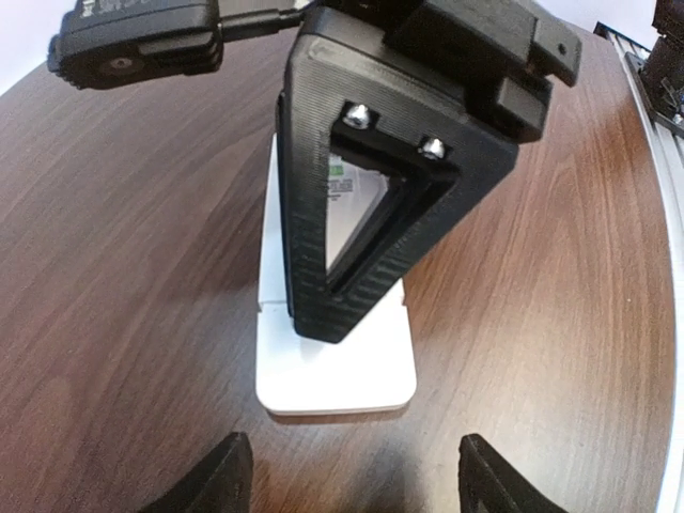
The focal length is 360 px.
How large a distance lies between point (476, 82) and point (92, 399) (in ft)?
0.589

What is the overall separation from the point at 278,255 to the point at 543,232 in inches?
5.33

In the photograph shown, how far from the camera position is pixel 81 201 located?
0.175 m

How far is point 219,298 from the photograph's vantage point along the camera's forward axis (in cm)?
14.7

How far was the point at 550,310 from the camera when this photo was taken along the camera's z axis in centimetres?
14.8

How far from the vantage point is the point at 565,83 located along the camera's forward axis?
2.80 inches

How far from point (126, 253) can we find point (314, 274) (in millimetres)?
120

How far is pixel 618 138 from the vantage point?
0.229 m

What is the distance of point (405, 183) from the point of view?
0.385 feet

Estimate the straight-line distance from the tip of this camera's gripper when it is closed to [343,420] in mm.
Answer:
31

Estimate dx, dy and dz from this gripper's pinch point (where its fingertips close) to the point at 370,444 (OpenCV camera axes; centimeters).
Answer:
(0.6, 1.1, 2.6)

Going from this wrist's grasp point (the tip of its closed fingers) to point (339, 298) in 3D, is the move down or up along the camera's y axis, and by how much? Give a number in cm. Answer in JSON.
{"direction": "up", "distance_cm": 4.4}

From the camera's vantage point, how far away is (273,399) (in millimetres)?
110

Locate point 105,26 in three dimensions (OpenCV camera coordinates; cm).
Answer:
(-6.6, -6.4, 6.5)

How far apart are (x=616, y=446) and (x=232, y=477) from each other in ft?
0.500

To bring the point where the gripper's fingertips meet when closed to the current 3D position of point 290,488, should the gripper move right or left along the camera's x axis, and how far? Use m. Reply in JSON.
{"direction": "left", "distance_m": 0.023}

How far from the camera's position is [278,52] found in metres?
0.262

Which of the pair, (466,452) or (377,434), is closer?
(466,452)

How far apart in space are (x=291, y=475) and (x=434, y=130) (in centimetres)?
11.9

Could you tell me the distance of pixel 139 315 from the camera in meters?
0.140

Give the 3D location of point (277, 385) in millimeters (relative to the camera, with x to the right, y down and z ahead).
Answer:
(-24, 39, 112)

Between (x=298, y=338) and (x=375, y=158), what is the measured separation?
0.065 m

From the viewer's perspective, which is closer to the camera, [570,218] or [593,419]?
[593,419]

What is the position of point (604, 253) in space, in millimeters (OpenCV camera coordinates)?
(141, -7, 166)

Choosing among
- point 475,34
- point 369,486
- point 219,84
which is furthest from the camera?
point 219,84

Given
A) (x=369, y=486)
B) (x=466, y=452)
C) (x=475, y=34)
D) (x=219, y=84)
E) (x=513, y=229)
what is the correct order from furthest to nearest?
(x=219, y=84) → (x=513, y=229) → (x=369, y=486) → (x=466, y=452) → (x=475, y=34)

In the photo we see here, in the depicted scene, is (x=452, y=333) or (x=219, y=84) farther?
(x=219, y=84)
